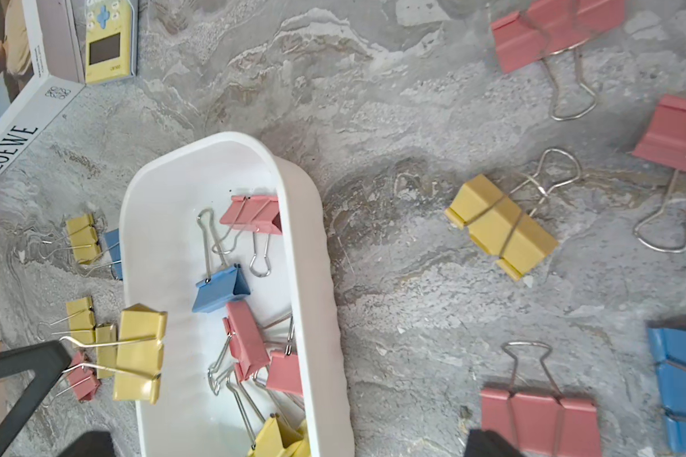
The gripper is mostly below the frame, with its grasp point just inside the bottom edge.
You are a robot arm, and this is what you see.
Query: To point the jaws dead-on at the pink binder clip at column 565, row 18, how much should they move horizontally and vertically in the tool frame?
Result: Move the gripper 12.6 cm right and 9.0 cm up.
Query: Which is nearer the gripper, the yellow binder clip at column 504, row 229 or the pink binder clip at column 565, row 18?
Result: The yellow binder clip — that one's closer.
